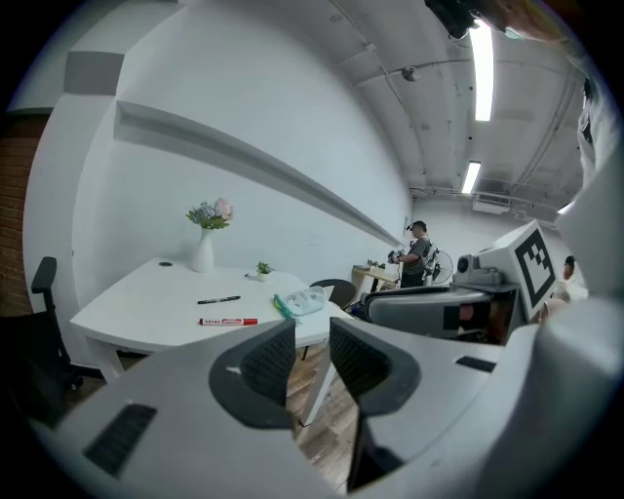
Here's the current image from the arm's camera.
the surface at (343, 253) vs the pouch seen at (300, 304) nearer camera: The pouch seen at (300, 304).
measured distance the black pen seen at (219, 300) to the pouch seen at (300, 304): 25.7 centimeters.
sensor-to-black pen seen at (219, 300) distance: 39.7 centimeters.
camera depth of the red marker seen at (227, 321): 31.4 centimeters.
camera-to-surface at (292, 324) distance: 10.2 centimeters.
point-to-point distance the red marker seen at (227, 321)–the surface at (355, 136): 189.0 centimeters.
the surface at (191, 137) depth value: 57.1 centimeters.
